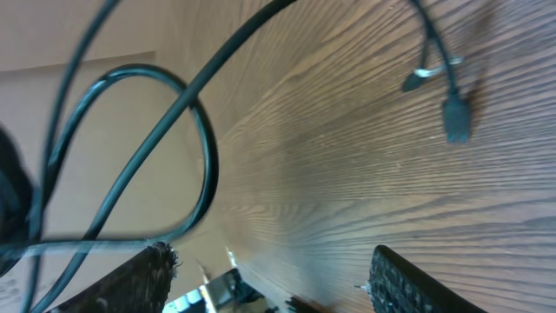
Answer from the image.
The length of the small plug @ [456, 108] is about 34 millimeters.
